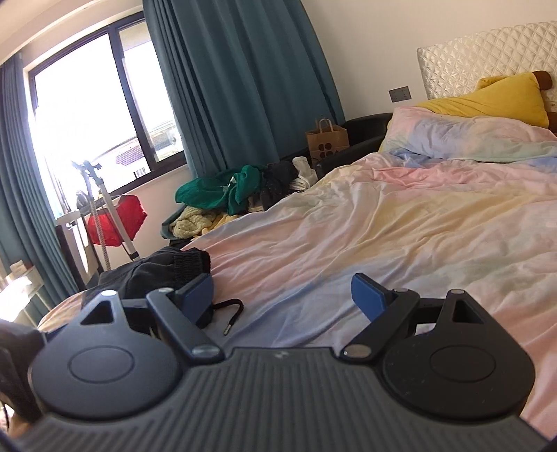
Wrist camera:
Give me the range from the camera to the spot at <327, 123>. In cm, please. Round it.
Depth: 183 cm.
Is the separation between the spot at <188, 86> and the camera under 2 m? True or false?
true
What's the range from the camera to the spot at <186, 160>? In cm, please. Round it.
Around 167 cm.
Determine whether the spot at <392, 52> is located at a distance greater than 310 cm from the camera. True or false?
false
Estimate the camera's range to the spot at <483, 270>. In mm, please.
Roughly 290 mm from the viewpoint.
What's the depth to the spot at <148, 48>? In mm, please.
1515 mm or so.
